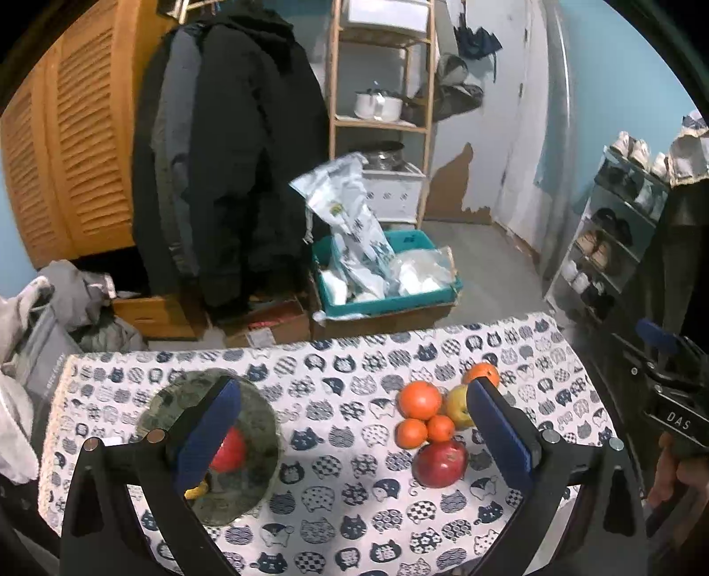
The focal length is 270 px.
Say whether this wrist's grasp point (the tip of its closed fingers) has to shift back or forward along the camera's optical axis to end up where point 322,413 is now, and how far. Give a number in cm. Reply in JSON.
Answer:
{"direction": "forward", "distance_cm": 23.4}

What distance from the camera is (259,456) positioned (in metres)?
0.324

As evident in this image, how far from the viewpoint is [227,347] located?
0.737m

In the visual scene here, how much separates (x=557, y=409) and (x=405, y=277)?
0.466m

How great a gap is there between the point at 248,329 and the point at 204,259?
1.159 ft

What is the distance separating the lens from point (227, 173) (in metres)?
0.462

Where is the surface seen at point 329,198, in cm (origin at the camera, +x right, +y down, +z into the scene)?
(-4.7, -21.0, 54.2)

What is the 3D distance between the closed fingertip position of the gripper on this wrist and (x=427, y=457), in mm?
261

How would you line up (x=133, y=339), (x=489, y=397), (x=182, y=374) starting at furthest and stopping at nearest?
1. (x=133, y=339)
2. (x=182, y=374)
3. (x=489, y=397)

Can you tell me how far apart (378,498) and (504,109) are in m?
2.005

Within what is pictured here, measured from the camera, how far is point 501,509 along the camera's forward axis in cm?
25.2

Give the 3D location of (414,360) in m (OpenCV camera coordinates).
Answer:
(0.110, 0.108, 0.464)

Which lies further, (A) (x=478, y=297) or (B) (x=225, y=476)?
(A) (x=478, y=297)

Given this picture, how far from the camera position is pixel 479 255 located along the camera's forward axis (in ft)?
4.905

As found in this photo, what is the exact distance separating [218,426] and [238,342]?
730 mm

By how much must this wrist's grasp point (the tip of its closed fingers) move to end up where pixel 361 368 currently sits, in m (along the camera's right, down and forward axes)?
(0.016, 0.082, 0.315)

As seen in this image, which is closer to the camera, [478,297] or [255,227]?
[255,227]

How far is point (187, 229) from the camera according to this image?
0.510m

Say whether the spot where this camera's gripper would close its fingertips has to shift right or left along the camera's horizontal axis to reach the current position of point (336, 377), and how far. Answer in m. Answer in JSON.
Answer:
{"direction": "left", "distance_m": 0.026}

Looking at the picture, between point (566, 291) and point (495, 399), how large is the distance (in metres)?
1.448

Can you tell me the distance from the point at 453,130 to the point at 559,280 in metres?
1.064

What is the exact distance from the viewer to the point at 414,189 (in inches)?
30.12

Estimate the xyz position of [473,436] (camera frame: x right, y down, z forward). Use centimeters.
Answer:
(19.5, 22.1, 36.8)

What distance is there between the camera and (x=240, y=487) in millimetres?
289

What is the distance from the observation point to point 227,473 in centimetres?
30.0

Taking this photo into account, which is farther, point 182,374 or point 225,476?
point 182,374

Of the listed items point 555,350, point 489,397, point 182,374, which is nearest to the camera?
point 489,397
